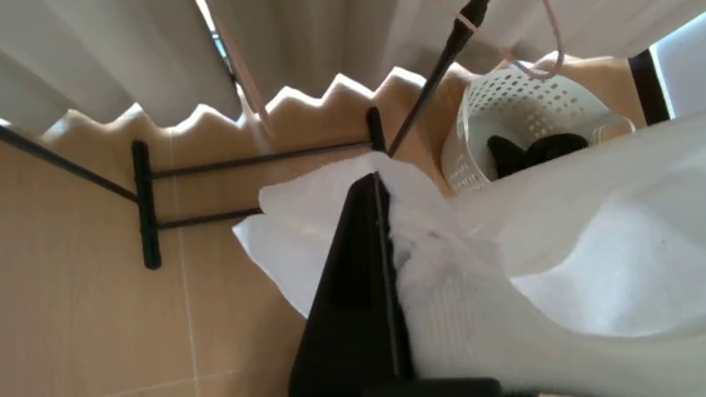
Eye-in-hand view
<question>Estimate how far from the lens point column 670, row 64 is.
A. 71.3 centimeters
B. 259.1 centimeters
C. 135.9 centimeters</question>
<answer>C</answer>
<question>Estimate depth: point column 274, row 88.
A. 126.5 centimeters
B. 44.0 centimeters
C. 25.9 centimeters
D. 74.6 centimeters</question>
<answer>A</answer>
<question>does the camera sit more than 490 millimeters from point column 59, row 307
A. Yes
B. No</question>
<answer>A</answer>
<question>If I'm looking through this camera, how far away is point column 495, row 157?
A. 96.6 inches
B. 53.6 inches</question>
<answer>B</answer>
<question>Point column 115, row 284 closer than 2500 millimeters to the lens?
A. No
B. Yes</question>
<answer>B</answer>
